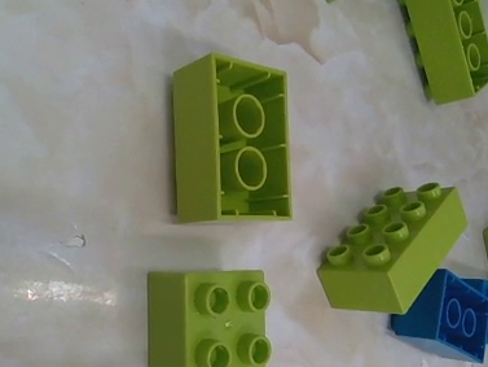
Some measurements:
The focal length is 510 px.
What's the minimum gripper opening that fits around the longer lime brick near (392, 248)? 3 cm
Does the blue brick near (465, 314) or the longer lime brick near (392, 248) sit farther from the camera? the blue brick
